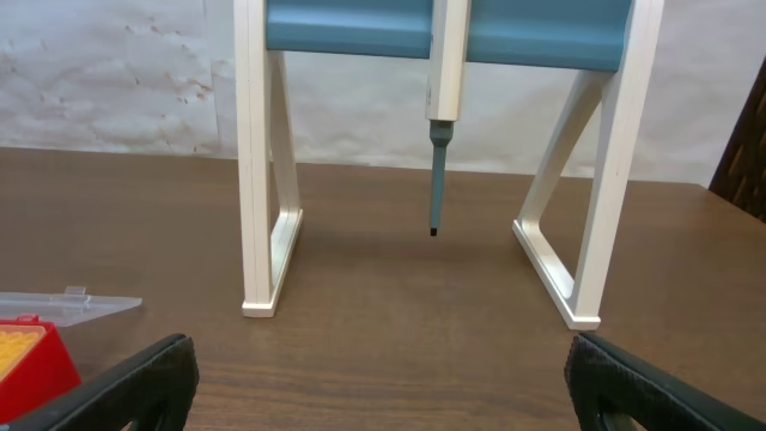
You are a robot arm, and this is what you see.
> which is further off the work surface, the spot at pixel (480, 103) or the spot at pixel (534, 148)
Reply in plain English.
Of the spot at pixel (480, 103) and the spot at pixel (534, 148), the spot at pixel (480, 103) is higher.
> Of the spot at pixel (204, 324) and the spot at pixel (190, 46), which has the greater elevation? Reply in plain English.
Of the spot at pixel (204, 324) and the spot at pixel (190, 46), the spot at pixel (190, 46) is higher.
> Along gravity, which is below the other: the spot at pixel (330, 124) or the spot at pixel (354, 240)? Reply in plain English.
Of the spot at pixel (330, 124) and the spot at pixel (354, 240), the spot at pixel (354, 240) is lower.
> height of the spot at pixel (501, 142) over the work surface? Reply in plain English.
The spot at pixel (501, 142) is 4.9 cm above the work surface.
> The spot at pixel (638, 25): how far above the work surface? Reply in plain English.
Relative to the work surface, the height of the spot at pixel (638, 25) is 24.0 cm.
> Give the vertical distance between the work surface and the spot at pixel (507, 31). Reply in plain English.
Relative to the work surface, the height of the spot at pixel (507, 31) is 22.9 cm.
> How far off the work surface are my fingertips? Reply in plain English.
The fingertips are 17.6 cm off the work surface.
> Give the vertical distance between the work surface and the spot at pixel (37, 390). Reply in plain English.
The spot at pixel (37, 390) is 4.2 cm above the work surface.
